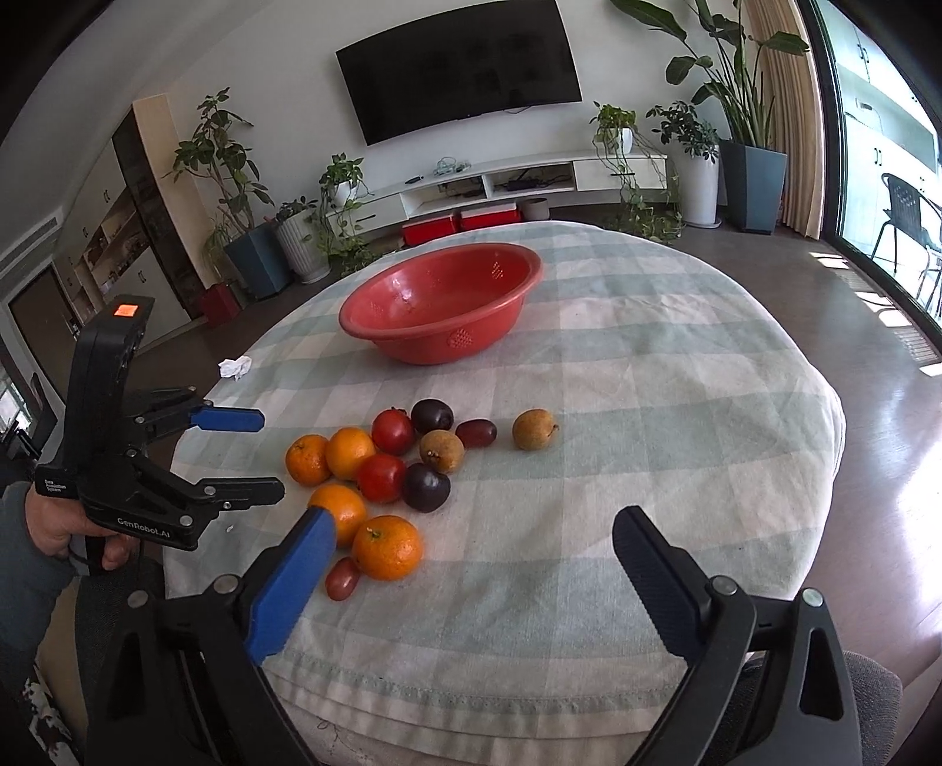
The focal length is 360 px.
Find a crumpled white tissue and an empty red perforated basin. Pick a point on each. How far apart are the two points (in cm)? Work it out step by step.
Crumpled white tissue: pixel (234, 367), depth ≈ 40.6 cm
Empty red perforated basin: pixel (435, 347), depth ≈ 27.7 cm
Difference across the image ≈ 29.1 cm
Depth difference = 40.6 - 27.7 = 12.9 cm
Distance = sqrt(difference across the image^2 + depth difference^2) = sqrt(29.1^2 + 12.9^2) = 31.8 cm
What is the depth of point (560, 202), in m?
1.98
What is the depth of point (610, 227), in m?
1.66
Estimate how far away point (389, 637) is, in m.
0.15
